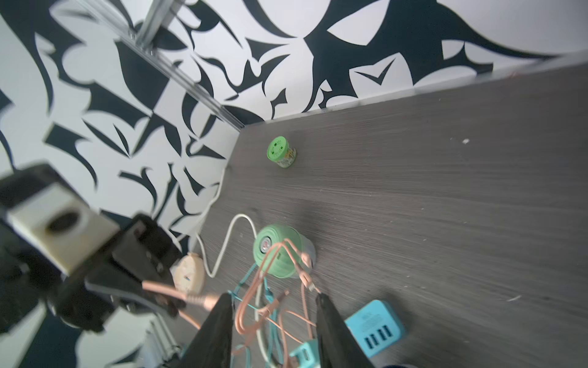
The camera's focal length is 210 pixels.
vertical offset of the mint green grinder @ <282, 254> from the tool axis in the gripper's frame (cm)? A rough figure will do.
Down by 16 cm.

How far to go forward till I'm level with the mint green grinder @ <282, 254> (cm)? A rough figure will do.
20 cm.

